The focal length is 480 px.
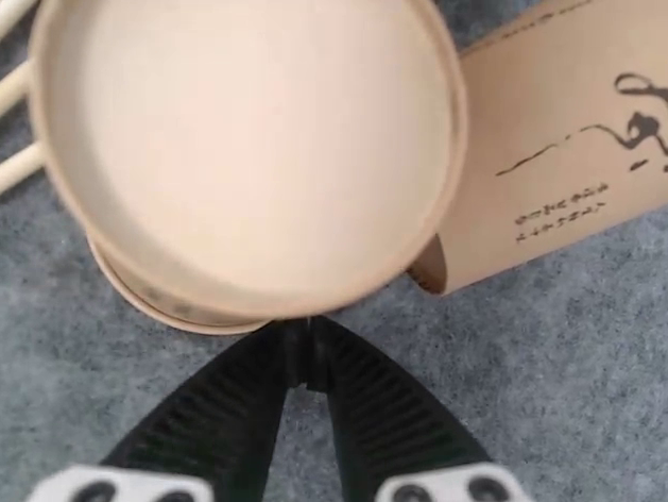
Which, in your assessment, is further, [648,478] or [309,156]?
[648,478]

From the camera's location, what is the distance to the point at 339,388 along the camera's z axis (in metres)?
0.104

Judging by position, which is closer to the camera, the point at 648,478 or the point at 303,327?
the point at 303,327

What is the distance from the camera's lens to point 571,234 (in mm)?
117

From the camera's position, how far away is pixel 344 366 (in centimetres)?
11.1

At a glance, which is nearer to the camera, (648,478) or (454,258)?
(454,258)

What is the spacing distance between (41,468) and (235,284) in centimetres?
9.8

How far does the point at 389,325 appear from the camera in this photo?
0.503 ft

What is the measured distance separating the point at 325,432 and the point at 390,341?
0.034 metres

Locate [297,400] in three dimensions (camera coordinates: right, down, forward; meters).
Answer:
(-0.011, 0.045, 0.144)

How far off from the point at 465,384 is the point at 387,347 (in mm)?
31

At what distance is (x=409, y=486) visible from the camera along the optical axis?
7.6 centimetres

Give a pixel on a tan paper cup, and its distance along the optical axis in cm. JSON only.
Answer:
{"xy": [249, 134], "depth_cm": 6.8}

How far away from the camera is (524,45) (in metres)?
0.108

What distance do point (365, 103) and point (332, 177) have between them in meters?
0.012

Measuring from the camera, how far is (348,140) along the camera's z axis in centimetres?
7.1

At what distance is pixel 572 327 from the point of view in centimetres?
17.3

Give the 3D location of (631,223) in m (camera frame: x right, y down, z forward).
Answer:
(0.115, -0.010, 0.183)
